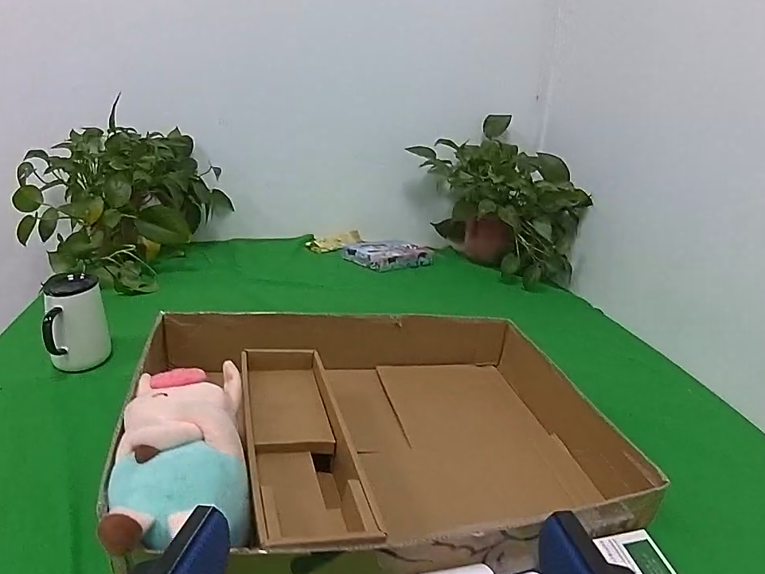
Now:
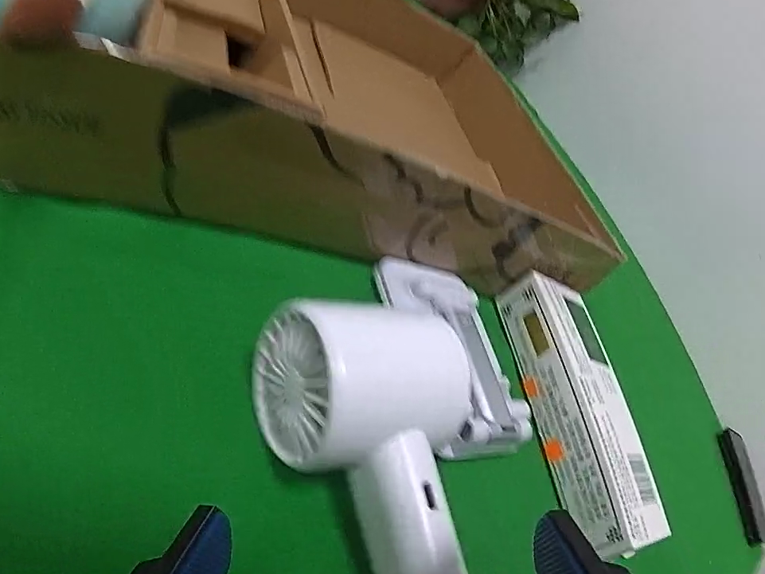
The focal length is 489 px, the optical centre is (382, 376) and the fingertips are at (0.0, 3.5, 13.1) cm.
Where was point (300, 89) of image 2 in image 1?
[367, 520]
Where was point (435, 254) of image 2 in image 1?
[507, 566]
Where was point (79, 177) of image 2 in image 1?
out of view
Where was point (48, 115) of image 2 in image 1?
out of view
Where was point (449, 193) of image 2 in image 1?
[491, 540]
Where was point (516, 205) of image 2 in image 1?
[546, 516]
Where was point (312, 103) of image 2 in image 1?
[377, 532]
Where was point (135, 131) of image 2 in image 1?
out of view
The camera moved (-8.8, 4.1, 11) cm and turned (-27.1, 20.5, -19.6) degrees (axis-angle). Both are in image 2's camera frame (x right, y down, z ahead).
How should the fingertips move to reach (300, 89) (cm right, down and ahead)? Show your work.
In image 1: (367, 520)
Lens distortion: too large to triangulate
Estimated depth ≈ 17.2 cm
Right of the camera ≈ -3.4 cm
Down from the camera ≈ -11.6 cm
From the fingertips = (right, down, depth) − fingertips = (-3.4, -11.6, 17.2) − (0.0, 3.5, 13.1) = (-3.4, -15.1, 4.1) cm
Between the fingers? no
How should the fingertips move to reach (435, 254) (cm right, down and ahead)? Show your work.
In image 1: (507, 566)
Lens distortion: large, but it has little effect on this depth
Without the rotation = (507, 566) rotated by (27.1, -20.5, 19.6) degrees = (300, 326)
Shift in x = 300 − 435 = -135 px
Pixels from centre = 300 − 382 = -82 px
Depth = (focal length × move right − pixels from centre × move ahead) ÷ shift = (489 × (-8.8) − (-82) × 11) ÷ (-135) = (-4303.2 − (-902)) ÷ (-135) = -3401.2 ÷ (-135) = 25.2 cm
Right of the camera = (x − centre x) × depth ÷ focal length = (435 − 382) × 25.2 ÷ 489 = 2.7 cm
Down from the camera = (y − centre y) × depth ÷ focal length = (254 − 376) × 25.2 ÷ 489 = -6.3 cm
From the fingertips = (right, down, depth) − fingertips = (2.7, -6.3, 25.2) − (0.0, 3.5, 13.1) = (2.7, -9.8, 12.1) cm
Between the fingers? no
